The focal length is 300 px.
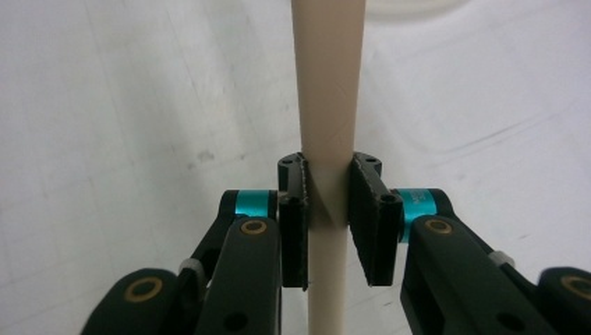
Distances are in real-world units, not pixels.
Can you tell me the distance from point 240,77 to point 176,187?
2.99 inches

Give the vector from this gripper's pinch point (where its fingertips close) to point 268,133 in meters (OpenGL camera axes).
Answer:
(-0.024, 0.026, -0.065)

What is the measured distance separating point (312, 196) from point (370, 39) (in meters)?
0.14

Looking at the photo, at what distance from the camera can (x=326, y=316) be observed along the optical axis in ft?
0.43

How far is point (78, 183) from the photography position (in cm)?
16.5

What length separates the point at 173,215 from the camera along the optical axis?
6.40 inches

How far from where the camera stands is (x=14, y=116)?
0.567 ft

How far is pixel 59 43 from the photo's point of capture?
0.610 feet

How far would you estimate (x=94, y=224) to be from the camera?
6.28 inches

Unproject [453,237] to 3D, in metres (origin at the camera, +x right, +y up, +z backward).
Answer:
(0.034, -0.015, -0.064)

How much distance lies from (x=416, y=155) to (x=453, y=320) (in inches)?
5.46

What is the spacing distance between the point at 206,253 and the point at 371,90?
0.15m

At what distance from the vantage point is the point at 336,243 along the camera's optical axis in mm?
104

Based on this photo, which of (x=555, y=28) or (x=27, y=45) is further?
(x=555, y=28)

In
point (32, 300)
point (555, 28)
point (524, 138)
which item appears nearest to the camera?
point (32, 300)

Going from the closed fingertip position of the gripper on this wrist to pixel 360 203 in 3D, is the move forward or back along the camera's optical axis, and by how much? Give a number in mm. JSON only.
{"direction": "back", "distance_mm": 25}

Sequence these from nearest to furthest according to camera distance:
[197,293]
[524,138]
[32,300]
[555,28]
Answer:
1. [197,293]
2. [32,300]
3. [524,138]
4. [555,28]

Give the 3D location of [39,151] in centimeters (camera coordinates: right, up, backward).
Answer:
(-14.3, 0.9, -16.8)

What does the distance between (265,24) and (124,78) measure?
94 mm

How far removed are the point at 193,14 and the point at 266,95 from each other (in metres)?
0.08

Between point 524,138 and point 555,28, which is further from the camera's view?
point 555,28

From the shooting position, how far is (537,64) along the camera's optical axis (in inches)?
7.81

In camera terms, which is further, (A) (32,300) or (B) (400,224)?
(A) (32,300)

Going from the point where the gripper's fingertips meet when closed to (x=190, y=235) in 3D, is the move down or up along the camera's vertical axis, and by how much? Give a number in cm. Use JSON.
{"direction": "down", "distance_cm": 3.0}

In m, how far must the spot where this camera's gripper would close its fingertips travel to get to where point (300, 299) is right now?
0.07

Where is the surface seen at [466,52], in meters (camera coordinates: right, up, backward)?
(0.113, 0.076, -0.198)

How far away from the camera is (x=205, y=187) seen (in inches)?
6.58
